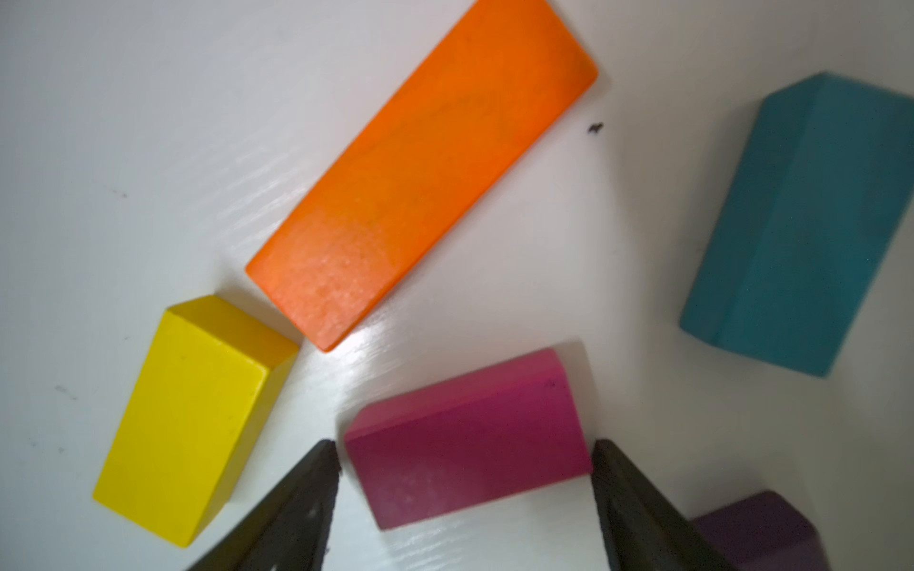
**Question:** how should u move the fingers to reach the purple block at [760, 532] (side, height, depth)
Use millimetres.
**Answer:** Right: 82 mm, down: 8 mm, back: 12 mm

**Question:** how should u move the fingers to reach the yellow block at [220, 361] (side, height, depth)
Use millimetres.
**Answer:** Left: 60 mm, up: 35 mm, forward: 1 mm

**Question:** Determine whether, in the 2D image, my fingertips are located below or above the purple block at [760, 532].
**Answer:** Above

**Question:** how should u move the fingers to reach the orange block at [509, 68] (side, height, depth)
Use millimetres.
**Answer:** Right: 11 mm, up: 96 mm, forward: 21 mm

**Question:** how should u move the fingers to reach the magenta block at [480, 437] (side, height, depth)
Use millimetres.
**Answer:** Right: 5 mm, up: 19 mm, back: 6 mm

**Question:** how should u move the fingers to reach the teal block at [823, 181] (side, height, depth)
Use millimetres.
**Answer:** Right: 81 mm, up: 75 mm, forward: 11 mm

